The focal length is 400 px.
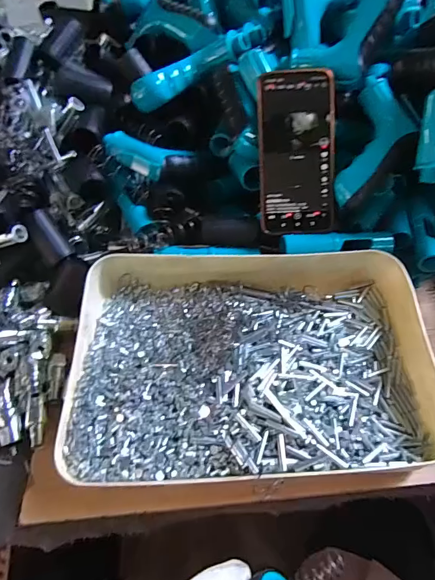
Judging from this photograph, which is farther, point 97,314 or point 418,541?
point 418,541

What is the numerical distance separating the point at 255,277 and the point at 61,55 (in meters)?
0.37

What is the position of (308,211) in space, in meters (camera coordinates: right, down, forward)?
(0.098, -0.084, 0.428)

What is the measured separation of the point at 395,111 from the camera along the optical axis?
41.1 cm

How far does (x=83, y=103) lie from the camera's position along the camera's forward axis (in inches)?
18.31

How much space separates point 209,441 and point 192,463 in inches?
0.86

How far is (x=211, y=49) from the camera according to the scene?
45.2cm

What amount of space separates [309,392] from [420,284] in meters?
0.22

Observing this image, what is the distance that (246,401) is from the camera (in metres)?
0.34

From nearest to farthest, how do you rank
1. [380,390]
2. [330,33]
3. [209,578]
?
[209,578]
[380,390]
[330,33]

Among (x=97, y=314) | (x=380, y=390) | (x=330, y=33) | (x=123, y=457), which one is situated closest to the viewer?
(x=123, y=457)

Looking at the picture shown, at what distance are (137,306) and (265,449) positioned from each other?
0.667 feet

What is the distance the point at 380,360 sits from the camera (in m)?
0.40

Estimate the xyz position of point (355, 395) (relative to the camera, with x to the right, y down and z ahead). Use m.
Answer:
(0.128, 0.098, 0.370)

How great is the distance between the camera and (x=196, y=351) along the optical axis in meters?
0.39

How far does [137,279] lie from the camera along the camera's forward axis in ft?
1.45

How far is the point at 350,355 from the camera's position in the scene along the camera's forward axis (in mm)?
402

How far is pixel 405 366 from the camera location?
1.282ft

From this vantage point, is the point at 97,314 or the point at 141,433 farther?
the point at 97,314

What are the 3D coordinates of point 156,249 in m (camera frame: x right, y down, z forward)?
(-0.068, -0.045, 0.445)

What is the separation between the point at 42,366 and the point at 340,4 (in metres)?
0.52

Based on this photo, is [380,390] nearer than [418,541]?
Yes

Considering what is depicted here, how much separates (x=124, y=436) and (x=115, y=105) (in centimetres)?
37.8
